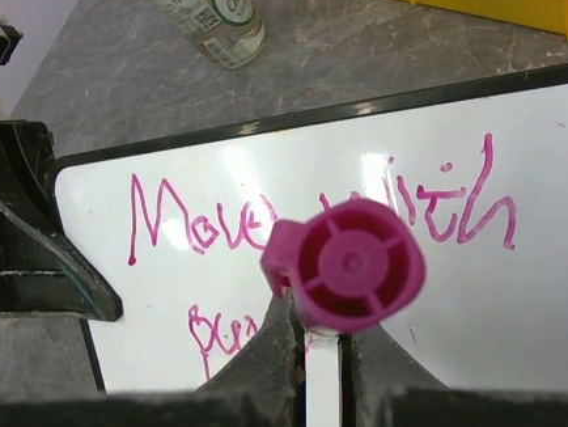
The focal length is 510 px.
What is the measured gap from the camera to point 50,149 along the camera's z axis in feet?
1.028

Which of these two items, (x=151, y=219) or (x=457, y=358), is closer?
(x=457, y=358)

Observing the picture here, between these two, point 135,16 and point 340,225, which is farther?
point 135,16

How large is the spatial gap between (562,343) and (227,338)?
137 mm

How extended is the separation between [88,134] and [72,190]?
1.071ft

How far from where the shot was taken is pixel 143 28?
1.992ft

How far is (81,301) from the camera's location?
26.7 centimetres

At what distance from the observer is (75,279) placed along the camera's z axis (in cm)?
26.7

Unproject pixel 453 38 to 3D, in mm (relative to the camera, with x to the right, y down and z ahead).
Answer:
(120, -124, 357)

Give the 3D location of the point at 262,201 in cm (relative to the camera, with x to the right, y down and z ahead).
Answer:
(-0.8, -0.5, 20.4)

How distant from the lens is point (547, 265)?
0.150 m

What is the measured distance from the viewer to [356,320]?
66mm

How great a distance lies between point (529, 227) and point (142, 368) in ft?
0.662

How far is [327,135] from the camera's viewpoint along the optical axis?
0.184 m

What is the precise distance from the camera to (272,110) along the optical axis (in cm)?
42.6

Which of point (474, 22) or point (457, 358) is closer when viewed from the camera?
point (457, 358)

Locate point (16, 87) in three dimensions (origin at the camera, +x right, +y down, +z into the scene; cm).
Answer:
(-35.6, -16.8, 72.4)

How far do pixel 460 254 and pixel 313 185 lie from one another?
2.31 inches

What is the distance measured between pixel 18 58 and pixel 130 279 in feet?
2.060

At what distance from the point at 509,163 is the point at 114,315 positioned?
200 millimetres

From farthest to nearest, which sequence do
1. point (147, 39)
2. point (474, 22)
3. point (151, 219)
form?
point (147, 39) → point (474, 22) → point (151, 219)

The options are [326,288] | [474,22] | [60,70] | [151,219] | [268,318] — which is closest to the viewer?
[326,288]

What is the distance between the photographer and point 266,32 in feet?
1.569
